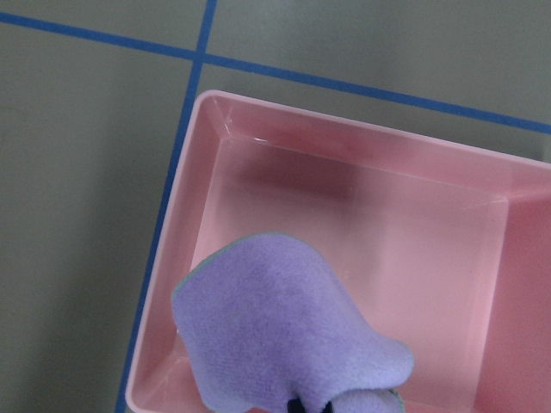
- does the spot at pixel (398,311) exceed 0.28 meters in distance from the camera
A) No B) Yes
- B) Yes
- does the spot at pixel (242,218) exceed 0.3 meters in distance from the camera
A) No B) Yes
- B) Yes
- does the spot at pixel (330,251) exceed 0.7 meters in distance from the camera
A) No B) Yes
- A) No
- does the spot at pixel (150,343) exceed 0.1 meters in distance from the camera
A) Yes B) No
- A) Yes
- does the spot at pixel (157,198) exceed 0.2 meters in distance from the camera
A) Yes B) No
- A) Yes
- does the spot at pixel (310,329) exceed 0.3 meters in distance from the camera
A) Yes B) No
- B) No
